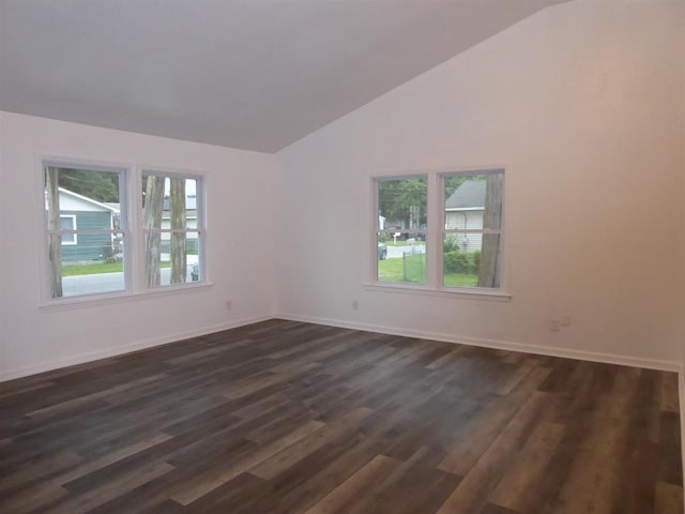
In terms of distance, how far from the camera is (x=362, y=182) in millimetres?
6094

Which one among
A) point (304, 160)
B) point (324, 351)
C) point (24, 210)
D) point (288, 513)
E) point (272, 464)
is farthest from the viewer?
point (304, 160)

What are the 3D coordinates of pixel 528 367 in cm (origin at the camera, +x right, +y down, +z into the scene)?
(175, 104, 449)

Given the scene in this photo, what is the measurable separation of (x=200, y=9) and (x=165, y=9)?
0.80 ft

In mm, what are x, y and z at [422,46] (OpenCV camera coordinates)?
(808, -2131, 4836)

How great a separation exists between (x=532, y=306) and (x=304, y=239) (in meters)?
3.13

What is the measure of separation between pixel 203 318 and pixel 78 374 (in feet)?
5.88

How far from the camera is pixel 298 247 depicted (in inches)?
266

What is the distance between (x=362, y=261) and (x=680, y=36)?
390 cm

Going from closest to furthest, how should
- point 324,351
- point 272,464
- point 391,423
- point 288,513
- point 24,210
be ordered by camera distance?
point 288,513, point 272,464, point 391,423, point 24,210, point 324,351

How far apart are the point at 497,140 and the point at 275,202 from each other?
320 cm

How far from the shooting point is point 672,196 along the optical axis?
4.30 metres

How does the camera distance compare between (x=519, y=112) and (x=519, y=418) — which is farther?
(x=519, y=112)

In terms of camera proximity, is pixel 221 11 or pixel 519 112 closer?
pixel 221 11

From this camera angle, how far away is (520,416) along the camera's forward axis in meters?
3.37

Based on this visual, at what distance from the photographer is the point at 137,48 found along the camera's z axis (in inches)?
147

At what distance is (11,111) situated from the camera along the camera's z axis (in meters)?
4.16

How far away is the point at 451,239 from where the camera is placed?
221 inches

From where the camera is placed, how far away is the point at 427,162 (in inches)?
219

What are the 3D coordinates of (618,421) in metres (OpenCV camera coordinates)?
(1.89, 1.13, 3.27)

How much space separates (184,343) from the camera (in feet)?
18.2

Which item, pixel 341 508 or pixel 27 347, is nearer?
pixel 341 508

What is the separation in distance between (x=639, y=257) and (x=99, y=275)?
212 inches
